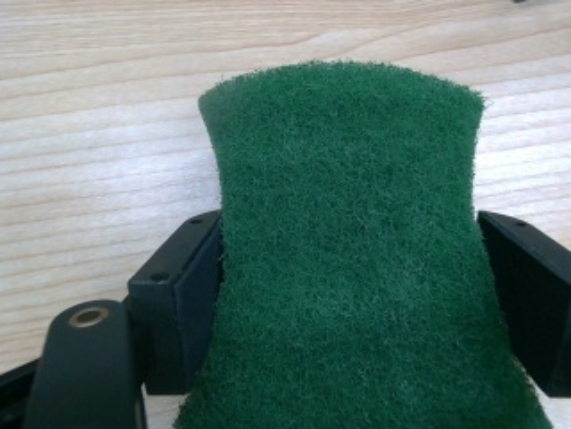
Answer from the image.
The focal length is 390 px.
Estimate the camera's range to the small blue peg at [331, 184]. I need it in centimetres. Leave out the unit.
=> no small blue peg in this image
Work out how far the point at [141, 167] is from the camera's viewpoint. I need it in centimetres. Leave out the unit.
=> 12.6
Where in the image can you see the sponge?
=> [348, 161]
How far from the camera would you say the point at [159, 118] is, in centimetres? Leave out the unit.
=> 13.1
